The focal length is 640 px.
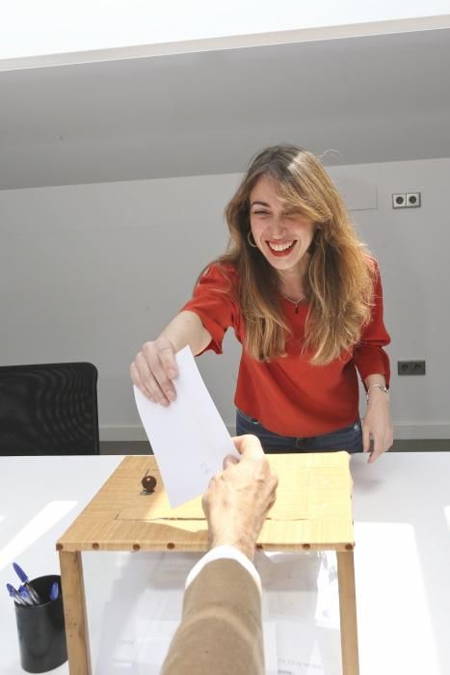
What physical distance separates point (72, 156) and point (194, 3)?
80.5 inches

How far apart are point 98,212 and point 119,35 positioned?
7.48 feet

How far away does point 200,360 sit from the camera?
4422 mm

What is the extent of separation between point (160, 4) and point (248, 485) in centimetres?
180

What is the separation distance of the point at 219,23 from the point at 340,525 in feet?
5.92

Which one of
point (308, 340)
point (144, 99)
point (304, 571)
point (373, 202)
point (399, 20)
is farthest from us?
point (373, 202)

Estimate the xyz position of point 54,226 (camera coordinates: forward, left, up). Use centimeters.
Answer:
(442, 117, 76)

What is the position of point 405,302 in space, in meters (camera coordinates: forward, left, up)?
(4.16, -1.16, 0.23)

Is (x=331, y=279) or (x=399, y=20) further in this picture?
(x=399, y=20)

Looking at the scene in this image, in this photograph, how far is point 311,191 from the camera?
1547 millimetres

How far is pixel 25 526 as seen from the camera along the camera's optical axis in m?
1.37

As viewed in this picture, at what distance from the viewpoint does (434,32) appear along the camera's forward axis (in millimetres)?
2826

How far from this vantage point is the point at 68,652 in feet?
2.84

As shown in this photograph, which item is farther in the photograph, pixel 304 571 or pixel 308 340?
pixel 308 340

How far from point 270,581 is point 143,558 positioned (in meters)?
0.18

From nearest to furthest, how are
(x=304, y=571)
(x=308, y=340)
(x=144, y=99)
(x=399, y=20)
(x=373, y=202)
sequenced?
1. (x=304, y=571)
2. (x=308, y=340)
3. (x=399, y=20)
4. (x=144, y=99)
5. (x=373, y=202)

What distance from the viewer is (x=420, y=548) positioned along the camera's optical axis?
1.16 meters

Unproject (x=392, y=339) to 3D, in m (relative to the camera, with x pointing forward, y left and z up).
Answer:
(4.21, -1.09, -0.02)

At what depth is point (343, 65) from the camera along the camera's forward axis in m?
3.08

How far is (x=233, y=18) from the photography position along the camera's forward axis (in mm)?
2096

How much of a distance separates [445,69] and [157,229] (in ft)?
6.61

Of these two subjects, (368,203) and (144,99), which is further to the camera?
(368,203)

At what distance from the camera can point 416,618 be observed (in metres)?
0.97
